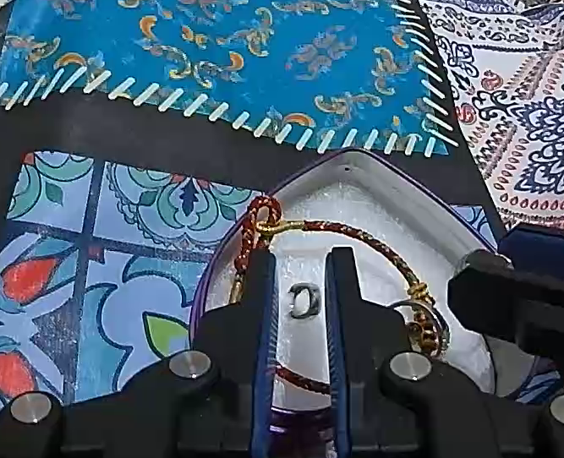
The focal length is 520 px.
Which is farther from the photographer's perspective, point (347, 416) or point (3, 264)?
point (3, 264)

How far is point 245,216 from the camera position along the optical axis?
147 mm

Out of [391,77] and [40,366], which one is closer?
[40,366]

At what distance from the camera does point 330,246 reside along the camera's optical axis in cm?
15.9

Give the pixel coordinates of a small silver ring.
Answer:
[302,302]

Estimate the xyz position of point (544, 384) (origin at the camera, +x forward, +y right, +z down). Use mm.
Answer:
(140, 78, 51)

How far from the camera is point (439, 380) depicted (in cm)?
7.7

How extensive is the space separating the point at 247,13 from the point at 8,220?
0.163 metres

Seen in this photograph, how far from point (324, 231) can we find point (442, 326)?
46 mm

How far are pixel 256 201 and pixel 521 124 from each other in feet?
0.563

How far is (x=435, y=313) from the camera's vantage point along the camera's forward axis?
15.1cm

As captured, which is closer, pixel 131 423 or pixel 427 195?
pixel 131 423

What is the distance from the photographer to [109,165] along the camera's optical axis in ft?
0.573

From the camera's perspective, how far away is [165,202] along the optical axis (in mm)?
178

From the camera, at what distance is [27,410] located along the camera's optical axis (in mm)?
71

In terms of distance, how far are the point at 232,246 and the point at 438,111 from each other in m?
0.152

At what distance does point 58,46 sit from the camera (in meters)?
0.193

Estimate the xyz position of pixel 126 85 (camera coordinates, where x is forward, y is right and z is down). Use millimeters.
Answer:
(192, -62, -55)
